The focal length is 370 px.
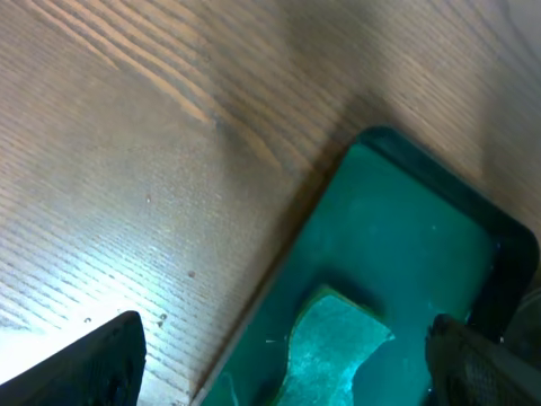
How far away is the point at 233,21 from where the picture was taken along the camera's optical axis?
0.934 feet

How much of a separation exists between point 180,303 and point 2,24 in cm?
22.7

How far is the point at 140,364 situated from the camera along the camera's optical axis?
3.75 inches

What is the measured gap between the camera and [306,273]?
288 millimetres

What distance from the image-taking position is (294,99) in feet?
0.962

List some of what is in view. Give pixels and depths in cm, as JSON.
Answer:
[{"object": "green sponge", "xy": [335, 337], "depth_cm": 26.4}, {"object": "green tray", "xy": [418, 214], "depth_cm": 30.8}]

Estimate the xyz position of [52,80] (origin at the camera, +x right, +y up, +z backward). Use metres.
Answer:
(-0.151, 0.085, -0.259)

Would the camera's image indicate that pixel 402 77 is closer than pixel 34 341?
No

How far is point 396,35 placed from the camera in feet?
1.023

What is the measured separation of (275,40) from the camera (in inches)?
11.45

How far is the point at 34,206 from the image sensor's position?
254 millimetres

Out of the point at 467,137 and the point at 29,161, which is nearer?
the point at 29,161

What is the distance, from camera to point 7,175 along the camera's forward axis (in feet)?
0.826

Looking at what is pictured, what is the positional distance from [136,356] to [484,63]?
0.370 m

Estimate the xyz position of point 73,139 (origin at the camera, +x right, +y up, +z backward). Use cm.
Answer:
(-13.7, 4.4, -26.0)

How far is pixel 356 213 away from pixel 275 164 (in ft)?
0.255

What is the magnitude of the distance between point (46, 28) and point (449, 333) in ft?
0.997
